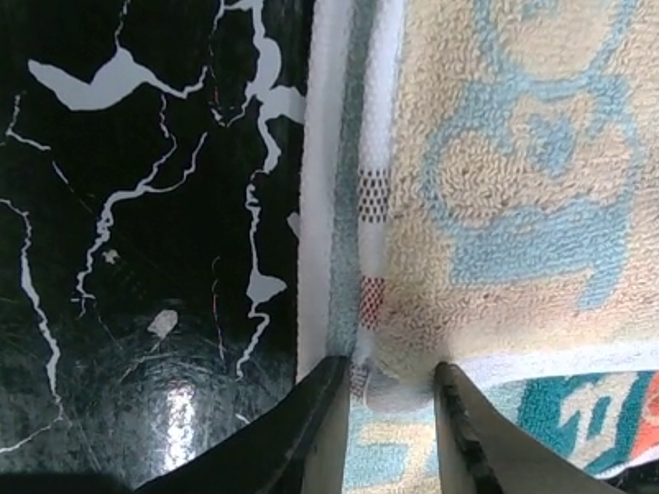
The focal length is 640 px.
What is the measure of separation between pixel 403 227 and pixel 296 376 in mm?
45

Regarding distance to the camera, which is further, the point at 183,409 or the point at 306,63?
the point at 183,409

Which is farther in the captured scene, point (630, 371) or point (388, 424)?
point (630, 371)

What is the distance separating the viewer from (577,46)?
0.122 meters

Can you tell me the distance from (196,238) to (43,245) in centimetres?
2.5

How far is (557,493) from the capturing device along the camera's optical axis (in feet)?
0.231

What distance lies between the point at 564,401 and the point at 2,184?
0.488 feet

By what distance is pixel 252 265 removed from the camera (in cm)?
13.0

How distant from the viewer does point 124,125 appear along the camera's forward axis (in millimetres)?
108

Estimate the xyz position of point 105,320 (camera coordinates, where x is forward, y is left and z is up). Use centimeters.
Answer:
(12.5, 4.2, -1.4)

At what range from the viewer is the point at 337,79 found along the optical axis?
0.374ft

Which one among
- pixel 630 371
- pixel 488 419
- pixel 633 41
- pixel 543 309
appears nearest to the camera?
pixel 488 419

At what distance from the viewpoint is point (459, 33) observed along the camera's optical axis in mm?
114

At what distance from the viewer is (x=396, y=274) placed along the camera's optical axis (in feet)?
0.439

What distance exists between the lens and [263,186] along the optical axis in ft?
0.401

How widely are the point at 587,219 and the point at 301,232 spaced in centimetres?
6.5

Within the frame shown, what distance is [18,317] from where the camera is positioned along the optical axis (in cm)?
11.9

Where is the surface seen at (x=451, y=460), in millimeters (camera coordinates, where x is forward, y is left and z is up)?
(101, -20, -35)

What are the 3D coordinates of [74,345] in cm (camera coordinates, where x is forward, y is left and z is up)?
(12.6, 4.8, -1.9)

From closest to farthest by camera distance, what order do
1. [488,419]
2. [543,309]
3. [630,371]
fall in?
[488,419] < [543,309] < [630,371]

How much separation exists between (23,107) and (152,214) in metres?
0.026

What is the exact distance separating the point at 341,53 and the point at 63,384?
3.25 inches

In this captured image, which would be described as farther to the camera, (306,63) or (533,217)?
(533,217)
